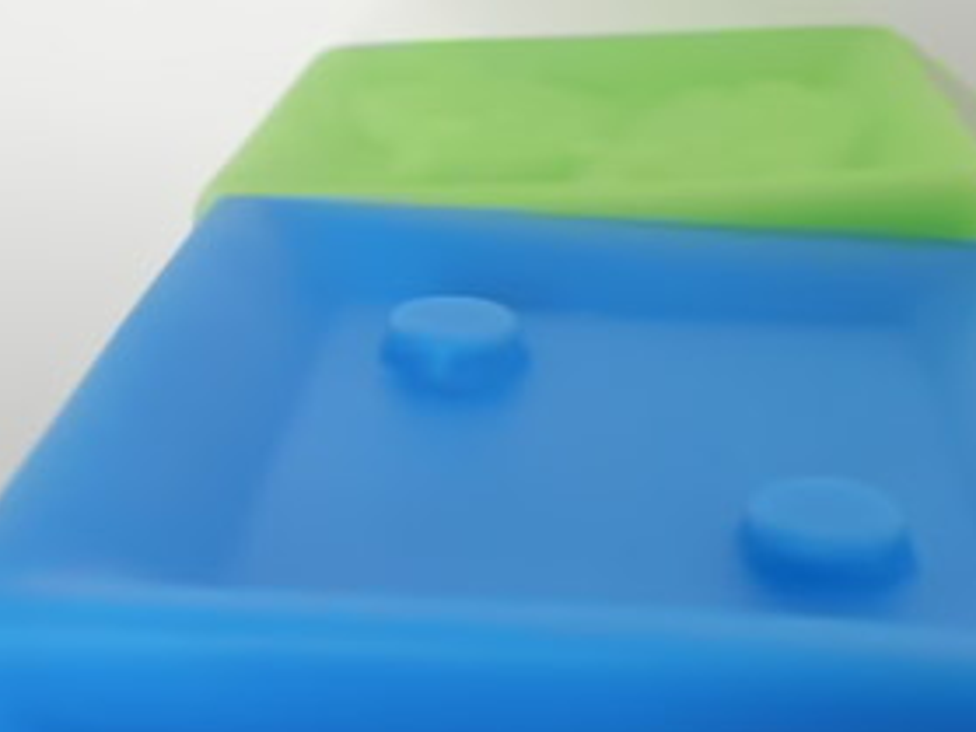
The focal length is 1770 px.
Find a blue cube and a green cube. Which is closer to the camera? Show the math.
Blue cube: pixel (512, 639), depth ≈ 6.9 cm
Green cube: pixel (799, 131), depth ≈ 13.3 cm
Depths: 6.9 < 13.3
Closer: blue cube
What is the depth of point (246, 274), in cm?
9.7
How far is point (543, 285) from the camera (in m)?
0.102
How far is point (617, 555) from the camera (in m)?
0.075
